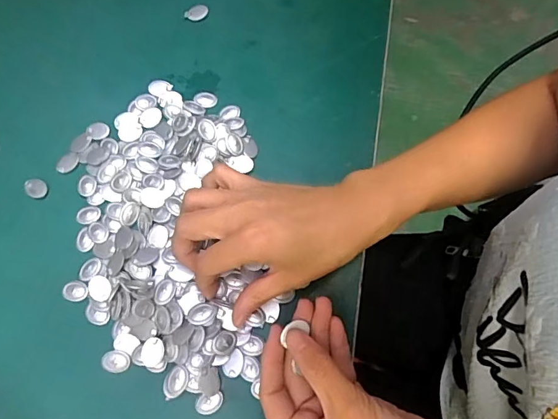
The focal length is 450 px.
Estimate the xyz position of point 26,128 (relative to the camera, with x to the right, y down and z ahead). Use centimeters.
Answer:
(-20.8, -6.7, 36.3)

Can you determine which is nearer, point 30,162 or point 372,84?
point 30,162

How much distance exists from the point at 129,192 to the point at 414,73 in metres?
1.18

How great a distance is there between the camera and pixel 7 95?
370 mm

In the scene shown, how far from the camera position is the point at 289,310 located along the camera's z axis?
325 mm

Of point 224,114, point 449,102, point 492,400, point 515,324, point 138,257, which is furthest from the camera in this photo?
point 449,102

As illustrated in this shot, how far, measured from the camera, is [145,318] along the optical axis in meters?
0.31

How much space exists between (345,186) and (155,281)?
15.1 cm

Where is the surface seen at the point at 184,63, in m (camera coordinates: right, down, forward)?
(-0.085, -0.130, 0.398)

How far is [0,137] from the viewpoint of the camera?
35.8cm

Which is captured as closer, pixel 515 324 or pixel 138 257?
pixel 515 324

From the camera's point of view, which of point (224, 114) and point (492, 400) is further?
point (224, 114)

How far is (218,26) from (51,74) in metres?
0.15

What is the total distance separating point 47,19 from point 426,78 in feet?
3.76

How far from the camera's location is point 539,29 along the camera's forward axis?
1.45 metres

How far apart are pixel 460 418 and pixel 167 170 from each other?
32.4cm

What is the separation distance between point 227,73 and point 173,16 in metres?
0.08

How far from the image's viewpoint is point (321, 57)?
1.336 feet

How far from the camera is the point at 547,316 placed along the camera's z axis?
0.21 meters

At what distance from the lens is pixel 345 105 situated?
38.8cm

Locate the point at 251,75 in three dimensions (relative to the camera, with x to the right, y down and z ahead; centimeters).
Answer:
(-2.5, -12.0, 39.9)

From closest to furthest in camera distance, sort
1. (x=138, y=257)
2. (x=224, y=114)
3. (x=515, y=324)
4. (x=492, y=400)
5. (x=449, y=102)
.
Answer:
(x=515, y=324)
(x=492, y=400)
(x=138, y=257)
(x=224, y=114)
(x=449, y=102)

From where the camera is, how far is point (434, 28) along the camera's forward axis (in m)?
1.43
